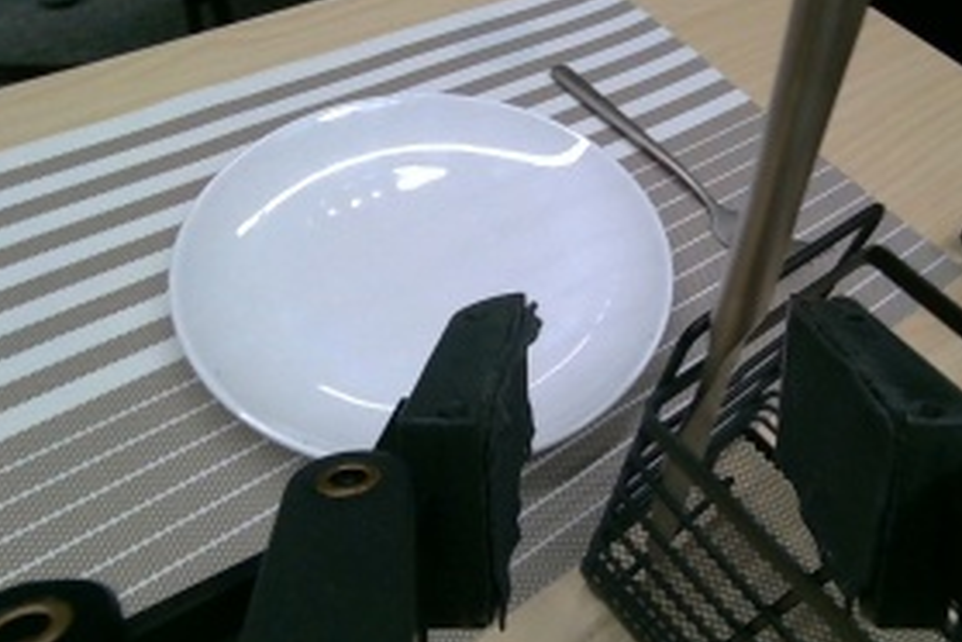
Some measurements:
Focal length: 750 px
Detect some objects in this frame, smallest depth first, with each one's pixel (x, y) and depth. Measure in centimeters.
1. white plate: [315, 277], 31.1 cm
2. metal utensil: [725, 222], 36.4 cm

